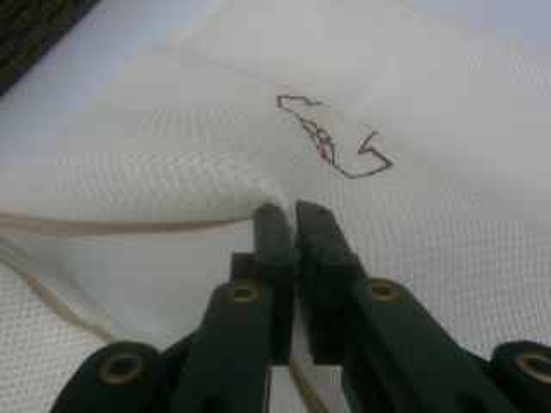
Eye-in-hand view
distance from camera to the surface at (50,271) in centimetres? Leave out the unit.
16.0
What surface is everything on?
A plain, pale surface
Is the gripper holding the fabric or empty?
Holding the fabric
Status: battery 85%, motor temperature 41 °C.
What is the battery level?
The battery level is 85%.
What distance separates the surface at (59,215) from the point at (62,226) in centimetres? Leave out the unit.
0.5
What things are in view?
A white mesh fabric item with tan edging and a brown stitched outline, dark gripper jaws, and a dark brown textured object in the corner.
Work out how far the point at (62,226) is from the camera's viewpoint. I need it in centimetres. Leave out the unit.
15.5
